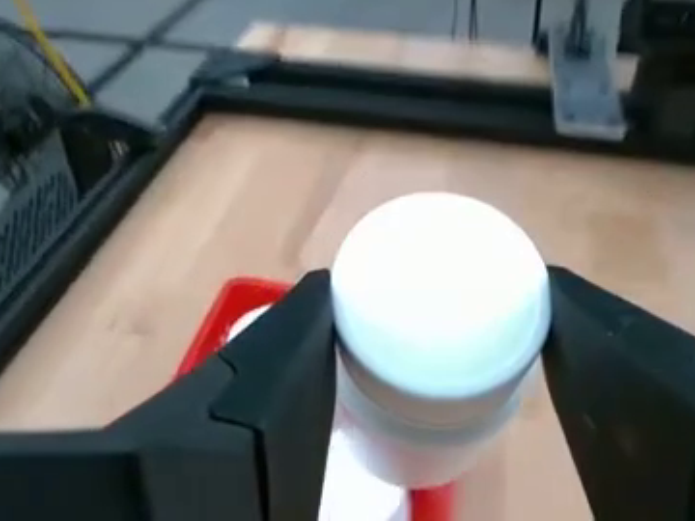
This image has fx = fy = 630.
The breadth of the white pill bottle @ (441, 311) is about 0.030 m.
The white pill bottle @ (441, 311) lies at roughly 0.092 m from the camera.
